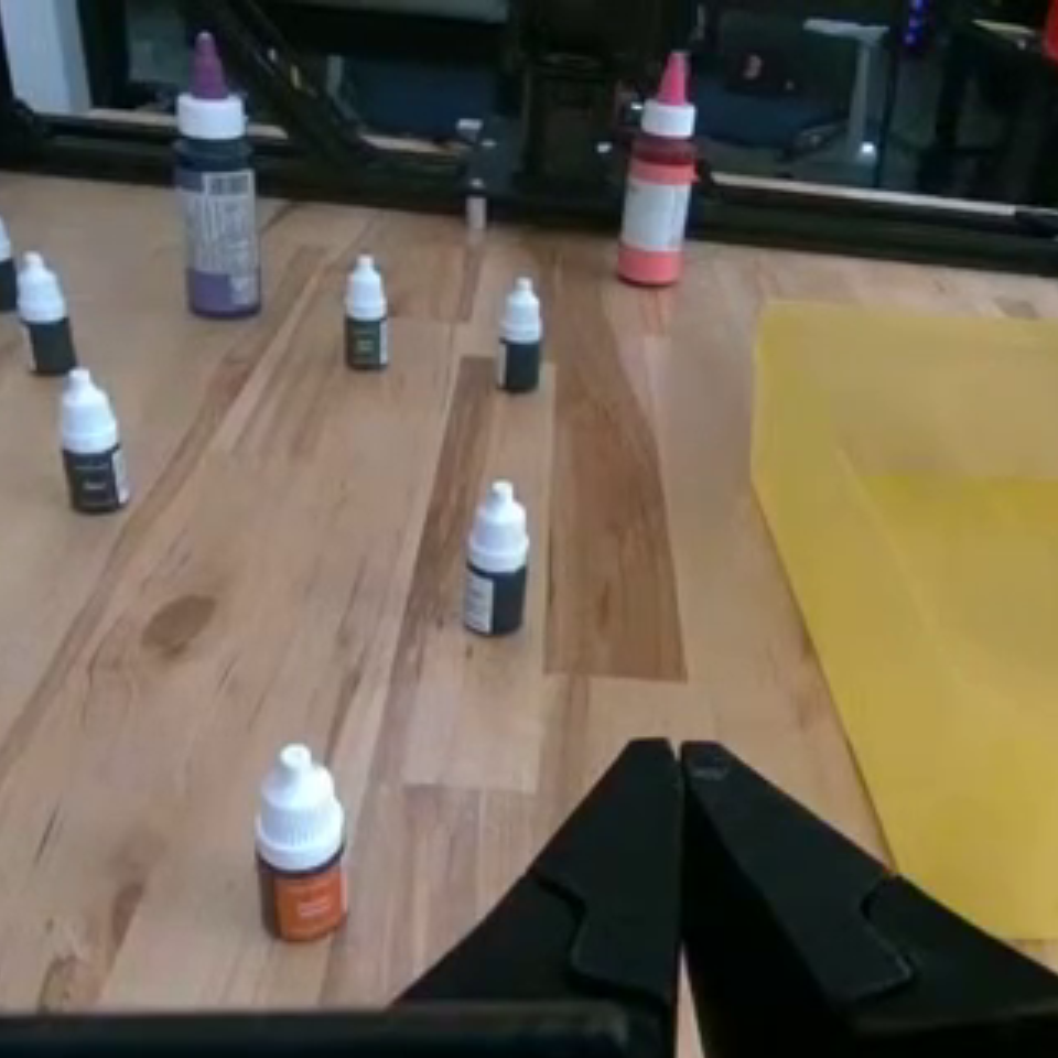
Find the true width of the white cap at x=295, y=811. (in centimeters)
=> Measured across, the white cap at x=295, y=811 comes to 1.7 cm.
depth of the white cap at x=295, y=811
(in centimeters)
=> The white cap at x=295, y=811 lies at roughly 22.5 cm from the camera.
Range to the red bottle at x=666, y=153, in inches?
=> The estimated depth of the red bottle at x=666, y=153 from the camera is 23.0 in.
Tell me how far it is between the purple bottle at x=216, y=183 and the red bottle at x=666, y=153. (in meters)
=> The distance from the purple bottle at x=216, y=183 to the red bottle at x=666, y=153 is 0.243 m.
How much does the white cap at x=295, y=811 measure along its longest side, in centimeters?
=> Lengthwise, the white cap at x=295, y=811 comes in at around 2.7 cm.
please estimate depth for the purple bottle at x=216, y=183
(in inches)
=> The z-distance from the camera to the purple bottle at x=216, y=183 is 19.1 in.
